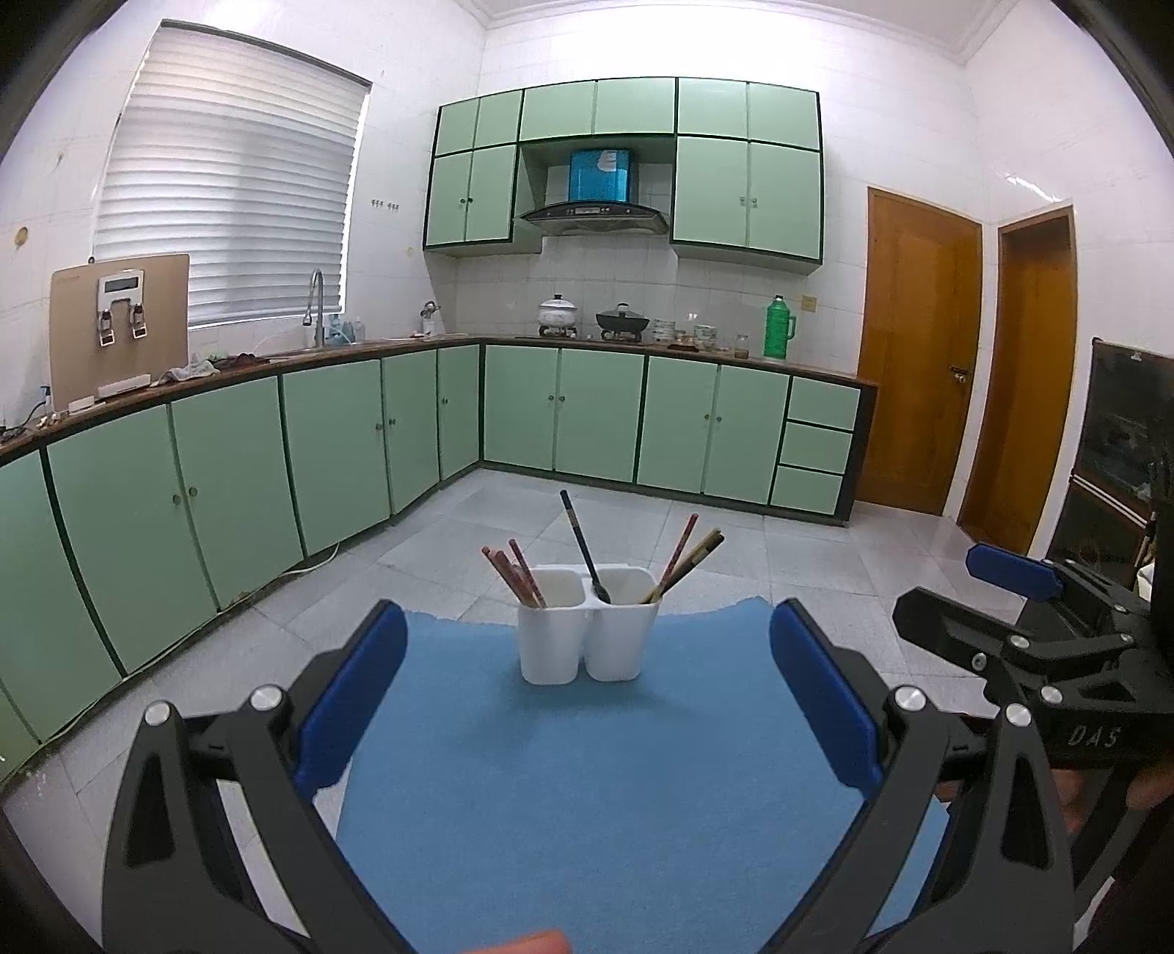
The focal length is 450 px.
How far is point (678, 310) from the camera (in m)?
2.622
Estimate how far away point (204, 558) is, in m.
1.004
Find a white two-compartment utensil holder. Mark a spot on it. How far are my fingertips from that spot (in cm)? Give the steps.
Where the fingertips would meet: pixel (588, 599), depth ≈ 13.1 cm
White two-compartment utensil holder: pixel (577, 627), depth ≈ 44.6 cm
Ahead = object depth − fingertip depth = 44.6 − 13.1 = 31.5 cm
Right of the fingertips ≈ -1.3 cm
Down from the fingertips ≈ 11.5 cm
Total distance = √(ahead² + right² + down²) = √(31.5² + (-1.3)² + 11.5²) = 33.6 cm
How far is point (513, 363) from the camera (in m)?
2.464
